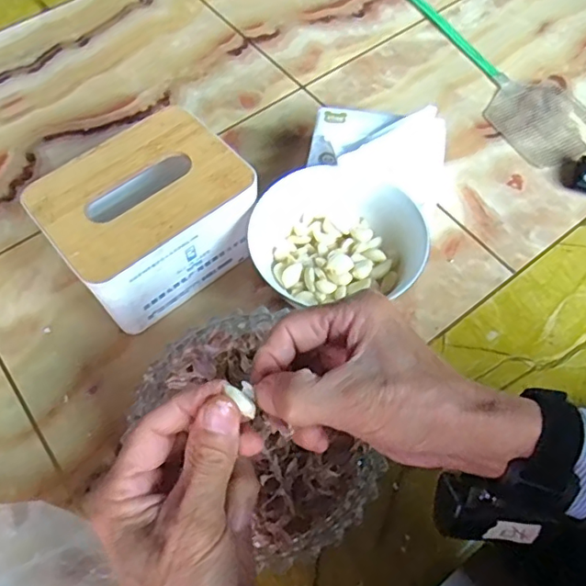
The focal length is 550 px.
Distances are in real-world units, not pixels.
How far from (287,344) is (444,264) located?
26.0 centimetres

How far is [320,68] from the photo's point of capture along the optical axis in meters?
0.638

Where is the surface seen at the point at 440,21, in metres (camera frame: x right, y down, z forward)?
(0.181, -0.334, 0.670)

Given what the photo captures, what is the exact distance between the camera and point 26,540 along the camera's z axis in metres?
0.367

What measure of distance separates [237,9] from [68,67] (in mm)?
220

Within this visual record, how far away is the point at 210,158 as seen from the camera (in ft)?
1.453

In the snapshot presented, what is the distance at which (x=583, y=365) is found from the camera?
450 mm

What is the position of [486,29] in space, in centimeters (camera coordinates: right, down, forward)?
(23.9, -32.5, 67.4)

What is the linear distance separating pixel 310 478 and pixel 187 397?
0.126 m

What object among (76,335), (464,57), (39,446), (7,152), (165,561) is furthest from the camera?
(464,57)

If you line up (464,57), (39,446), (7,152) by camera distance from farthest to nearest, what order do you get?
(464,57) > (7,152) > (39,446)

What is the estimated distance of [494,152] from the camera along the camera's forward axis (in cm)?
56.7

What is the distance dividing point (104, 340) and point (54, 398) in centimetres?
6.0

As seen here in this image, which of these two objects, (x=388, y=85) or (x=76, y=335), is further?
(x=388, y=85)

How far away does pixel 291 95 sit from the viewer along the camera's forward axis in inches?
24.15

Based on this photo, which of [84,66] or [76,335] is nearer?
[76,335]

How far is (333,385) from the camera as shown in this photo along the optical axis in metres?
0.257

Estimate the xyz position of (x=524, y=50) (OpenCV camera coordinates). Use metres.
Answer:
(0.281, -0.293, 0.660)

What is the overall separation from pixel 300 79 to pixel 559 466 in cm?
50.3

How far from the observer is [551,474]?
27.2 centimetres

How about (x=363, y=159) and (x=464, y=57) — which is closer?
(x=363, y=159)

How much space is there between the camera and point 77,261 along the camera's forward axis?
39.4 cm

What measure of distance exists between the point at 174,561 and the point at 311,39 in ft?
1.981
